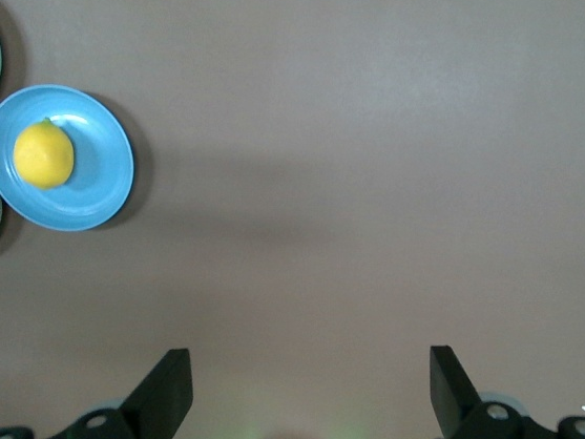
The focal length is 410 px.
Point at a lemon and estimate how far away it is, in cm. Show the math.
Position in the image: (43, 154)
Endpoints: (28, 126), (58, 185)
Size in the image = √((58 - 28)² + (185 - 126)²) = 66 px
Physical size ≈ 8.1 cm
Distance from the camera = focal length · physical size / size in the image = 410 · 8.1 / 66 = 50.3 cm
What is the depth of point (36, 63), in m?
0.538
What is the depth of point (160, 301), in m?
0.621
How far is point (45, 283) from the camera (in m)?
0.615
